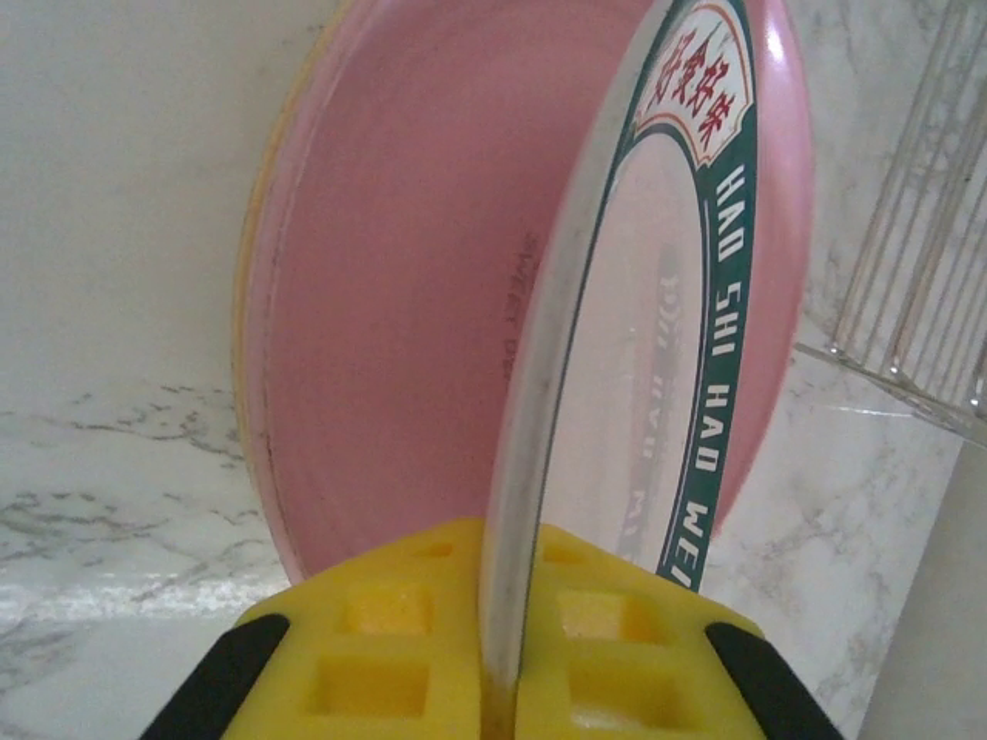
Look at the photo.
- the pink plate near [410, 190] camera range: 13.6 cm
